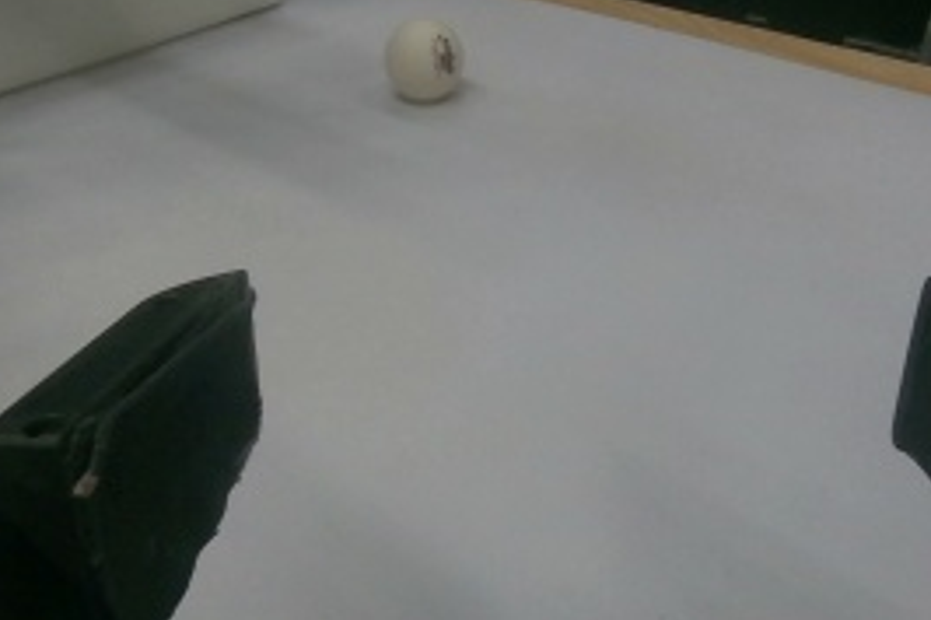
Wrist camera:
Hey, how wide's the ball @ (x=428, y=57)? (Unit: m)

Around 0.038 m

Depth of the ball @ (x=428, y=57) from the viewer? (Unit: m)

Around 0.369 m

